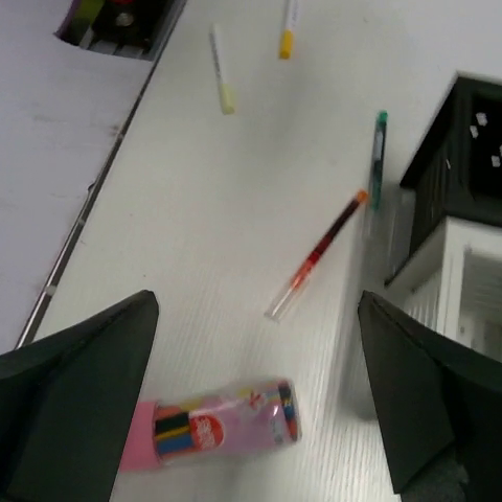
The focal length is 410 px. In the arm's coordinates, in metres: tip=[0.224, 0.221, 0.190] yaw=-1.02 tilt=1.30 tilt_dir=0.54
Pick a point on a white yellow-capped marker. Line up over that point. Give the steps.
White yellow-capped marker: pixel (217, 49)
Going straight down, the gripper lands at: (257, 372)
Offset right in the picture ≈ -0.052 m
Offset up in the picture ≈ 0.334 m
Picture right, in the arm's axes = (cos(yaw), sin(yaw)) = (cos(-1.02), sin(-1.02)) = (0.523, -0.852)
Picture up, in the arm's axes = (-sin(yaw), cos(yaw)) = (0.852, 0.523)
Move = offset right × picture right + offset up × picture up = -0.052 × (0.523, -0.852) + 0.334 × (0.852, 0.523) = (0.257, 0.219) m
Target = tip + move = (0.224, 0.221) + (0.257, 0.219) = (0.481, 0.440) m
Length of the move = √(0.257² + 0.219²) = 0.338 m
Lined up before moving (within 0.02 m)? 0.338 ≥ 0.02, so no
